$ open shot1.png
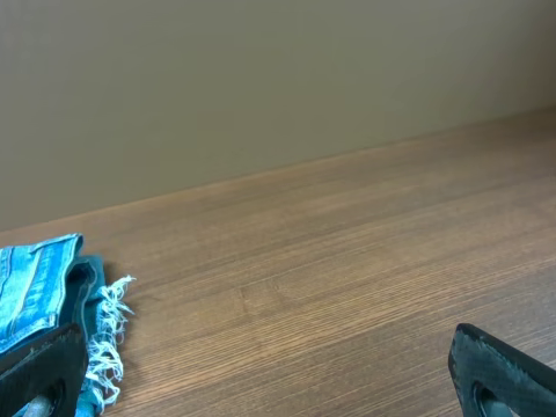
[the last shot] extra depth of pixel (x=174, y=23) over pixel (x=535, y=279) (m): 0.148
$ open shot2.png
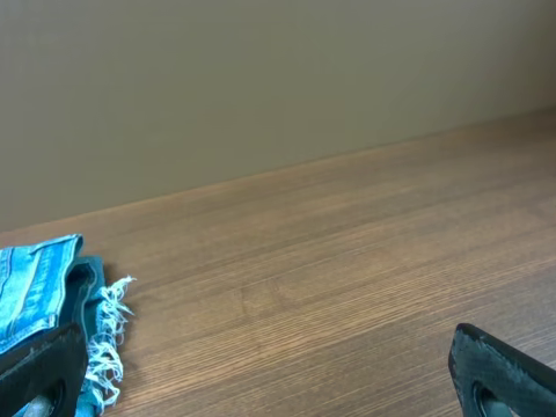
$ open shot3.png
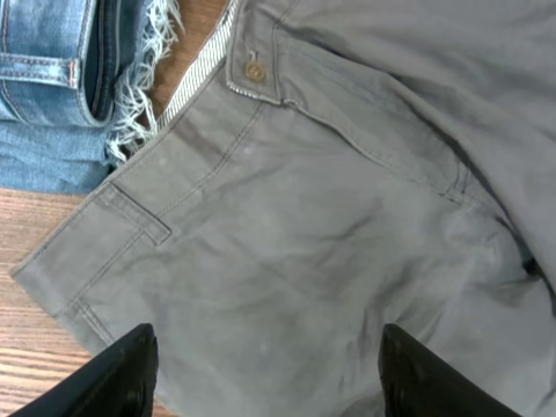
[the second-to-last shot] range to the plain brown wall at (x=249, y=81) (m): 0.573
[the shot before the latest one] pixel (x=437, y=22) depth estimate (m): 0.630
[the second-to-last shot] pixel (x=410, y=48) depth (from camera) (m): 0.637
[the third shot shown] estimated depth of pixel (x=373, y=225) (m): 0.275
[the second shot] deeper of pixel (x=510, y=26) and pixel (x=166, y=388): pixel (x=510, y=26)
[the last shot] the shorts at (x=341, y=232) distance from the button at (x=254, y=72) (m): 0.125
